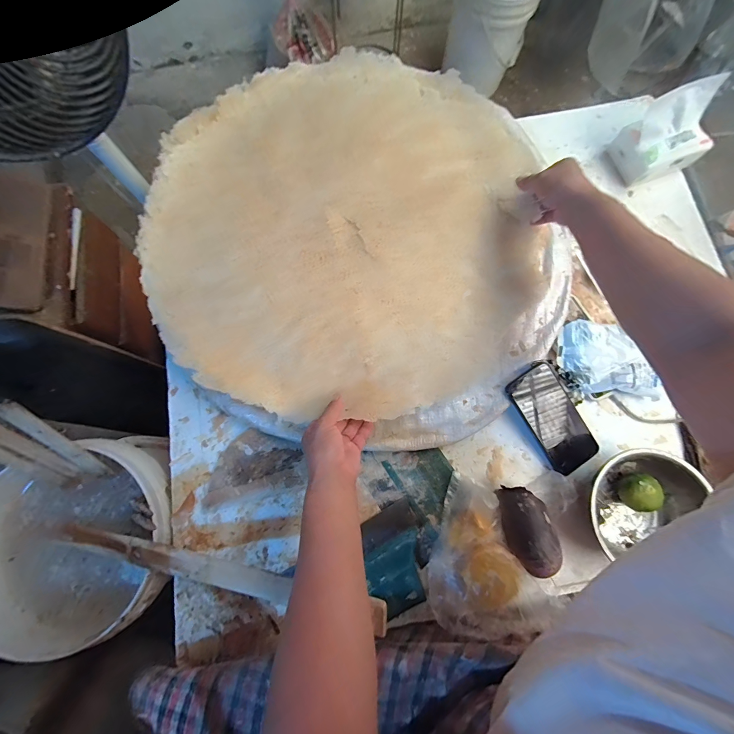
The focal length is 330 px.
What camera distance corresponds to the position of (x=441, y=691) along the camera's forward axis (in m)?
0.346

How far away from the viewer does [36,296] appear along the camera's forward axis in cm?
75.3

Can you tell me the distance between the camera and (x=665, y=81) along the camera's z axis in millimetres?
1223

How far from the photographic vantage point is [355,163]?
0.557 m

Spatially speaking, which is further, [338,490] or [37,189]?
[37,189]

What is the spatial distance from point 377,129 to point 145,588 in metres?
0.800

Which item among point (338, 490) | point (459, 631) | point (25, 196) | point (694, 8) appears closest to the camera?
point (338, 490)

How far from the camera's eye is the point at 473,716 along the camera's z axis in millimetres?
310

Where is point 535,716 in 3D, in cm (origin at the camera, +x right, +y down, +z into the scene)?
(10.1, 21.0, 20.0)

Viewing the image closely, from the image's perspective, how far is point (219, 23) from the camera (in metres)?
1.417

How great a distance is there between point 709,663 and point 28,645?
0.745 meters

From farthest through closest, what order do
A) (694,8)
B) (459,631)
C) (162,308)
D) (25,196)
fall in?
(694,8), (25,196), (162,308), (459,631)

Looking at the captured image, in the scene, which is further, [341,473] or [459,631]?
[459,631]

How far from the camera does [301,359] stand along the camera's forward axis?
1.621 feet

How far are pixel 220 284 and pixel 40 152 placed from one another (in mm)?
241

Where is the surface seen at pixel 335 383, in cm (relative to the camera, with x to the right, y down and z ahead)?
(-4.6, 2.4, 48.8)

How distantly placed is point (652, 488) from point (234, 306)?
2.126 ft

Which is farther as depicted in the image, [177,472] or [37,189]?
[37,189]

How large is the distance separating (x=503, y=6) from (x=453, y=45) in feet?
0.686

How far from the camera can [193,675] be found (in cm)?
39.0

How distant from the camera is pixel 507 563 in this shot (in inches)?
16.78

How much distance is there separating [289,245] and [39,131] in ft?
0.999

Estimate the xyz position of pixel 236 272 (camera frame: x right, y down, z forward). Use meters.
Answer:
(-0.203, -0.147, 0.518)
